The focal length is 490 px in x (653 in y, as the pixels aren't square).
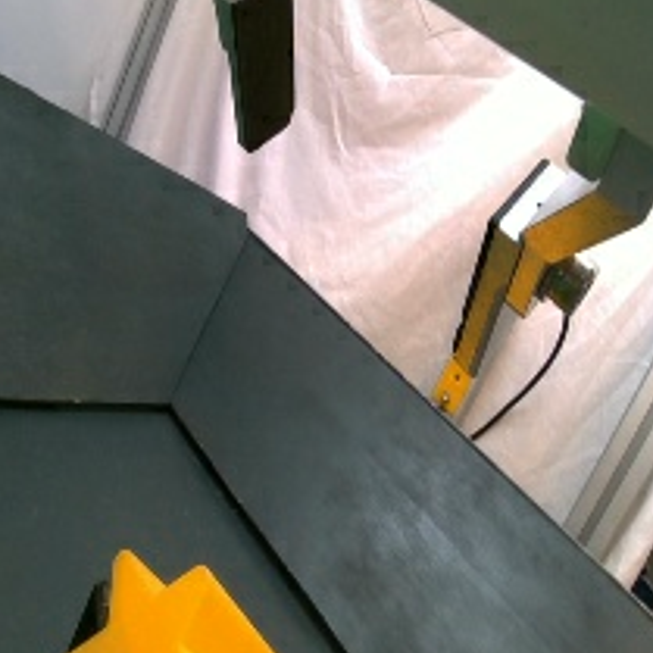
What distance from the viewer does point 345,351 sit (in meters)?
0.56

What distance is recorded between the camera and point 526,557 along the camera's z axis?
436 mm

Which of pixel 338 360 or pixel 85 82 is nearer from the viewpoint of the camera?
pixel 338 360

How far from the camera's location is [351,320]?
0.67 meters

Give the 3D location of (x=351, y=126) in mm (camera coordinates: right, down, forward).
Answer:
(39, -233, 758)

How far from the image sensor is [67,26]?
90.8cm

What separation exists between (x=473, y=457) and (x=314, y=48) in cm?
56.8

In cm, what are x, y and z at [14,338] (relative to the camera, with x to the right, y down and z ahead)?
(-25.0, 0.7, 38.9)

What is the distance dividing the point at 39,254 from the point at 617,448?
0.56 metres

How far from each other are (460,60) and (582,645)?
1.823ft

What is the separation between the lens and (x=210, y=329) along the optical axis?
57.5cm

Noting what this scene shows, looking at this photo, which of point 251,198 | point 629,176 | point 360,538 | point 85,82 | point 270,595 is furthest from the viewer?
point 85,82

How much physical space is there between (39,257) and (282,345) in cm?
25.2

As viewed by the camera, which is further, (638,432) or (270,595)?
(638,432)

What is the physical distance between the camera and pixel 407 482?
47.3 centimetres

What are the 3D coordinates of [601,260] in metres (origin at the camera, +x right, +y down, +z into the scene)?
(0.310, -0.056, 0.546)

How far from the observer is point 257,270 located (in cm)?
62.6

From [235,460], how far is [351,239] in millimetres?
327

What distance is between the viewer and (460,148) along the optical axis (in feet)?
2.15

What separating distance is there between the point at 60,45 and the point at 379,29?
60.7 centimetres

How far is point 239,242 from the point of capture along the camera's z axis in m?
0.65

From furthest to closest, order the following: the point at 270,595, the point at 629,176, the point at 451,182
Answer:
the point at 451,182
the point at 270,595
the point at 629,176

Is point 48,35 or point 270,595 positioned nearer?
point 270,595
